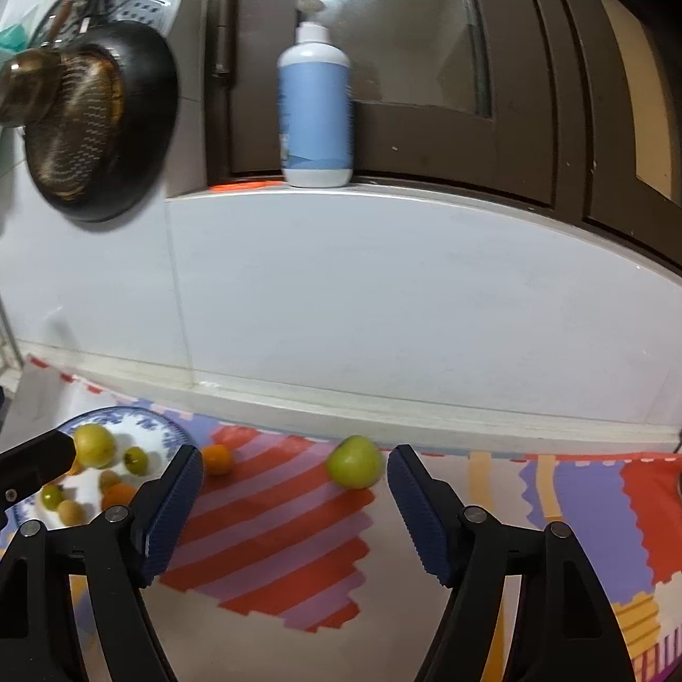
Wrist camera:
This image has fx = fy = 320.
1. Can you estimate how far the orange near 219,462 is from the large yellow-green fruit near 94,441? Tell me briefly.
Just about 13.4 cm.
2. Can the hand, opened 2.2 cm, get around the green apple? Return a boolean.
false
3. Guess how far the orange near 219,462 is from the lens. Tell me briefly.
Depth: 28.9 cm.
